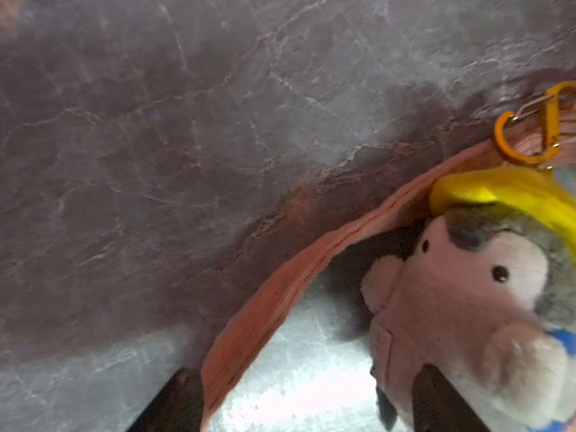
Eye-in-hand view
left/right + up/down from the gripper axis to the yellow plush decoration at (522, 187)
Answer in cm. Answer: 6.3 cm right and 4.0 cm up.
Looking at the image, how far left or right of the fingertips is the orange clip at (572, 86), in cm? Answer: 11.5 cm right.
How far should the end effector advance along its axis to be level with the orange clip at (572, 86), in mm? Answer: Around 92 mm.
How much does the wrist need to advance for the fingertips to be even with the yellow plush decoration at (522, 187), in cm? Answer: Around 3.0 cm.
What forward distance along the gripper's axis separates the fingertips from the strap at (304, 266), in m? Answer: Around 0.033 m.
